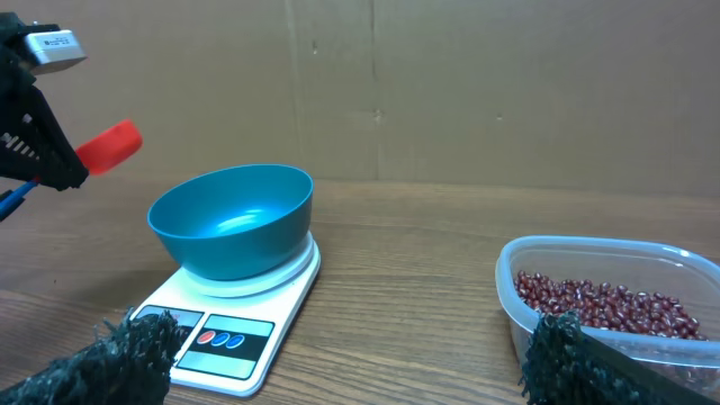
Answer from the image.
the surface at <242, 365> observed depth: 0.291 m.
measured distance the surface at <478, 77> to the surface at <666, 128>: 0.265 m.
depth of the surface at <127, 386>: 0.078 m.
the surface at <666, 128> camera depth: 0.500 m.
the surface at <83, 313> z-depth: 0.384 m.
